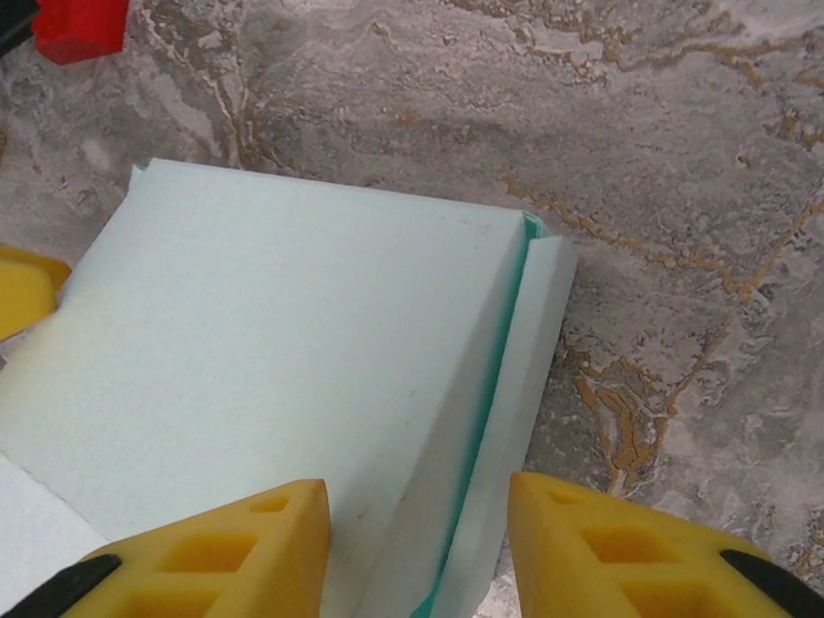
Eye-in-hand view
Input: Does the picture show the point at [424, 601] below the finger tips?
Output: yes
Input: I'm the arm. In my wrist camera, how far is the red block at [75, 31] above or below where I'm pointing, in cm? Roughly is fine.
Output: up by 9 cm
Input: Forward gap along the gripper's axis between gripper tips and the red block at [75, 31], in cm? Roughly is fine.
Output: 23 cm
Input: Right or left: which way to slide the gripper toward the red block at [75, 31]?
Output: left
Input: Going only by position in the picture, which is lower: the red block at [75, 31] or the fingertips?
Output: the fingertips
